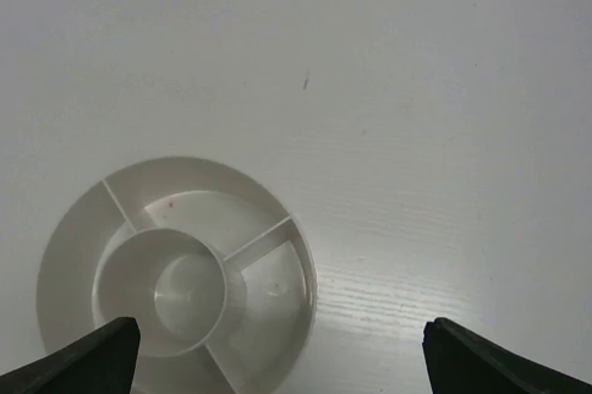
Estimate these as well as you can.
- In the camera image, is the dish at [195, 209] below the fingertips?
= no
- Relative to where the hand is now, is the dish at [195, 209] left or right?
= left
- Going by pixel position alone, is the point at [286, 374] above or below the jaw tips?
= below
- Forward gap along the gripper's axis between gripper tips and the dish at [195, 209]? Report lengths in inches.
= 5.8
